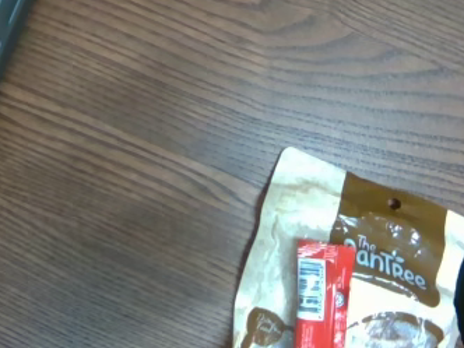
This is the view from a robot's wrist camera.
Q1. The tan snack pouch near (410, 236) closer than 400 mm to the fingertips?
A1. Yes

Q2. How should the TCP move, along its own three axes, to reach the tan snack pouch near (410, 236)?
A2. 124 mm to the right, 118 mm down, 145 mm forward

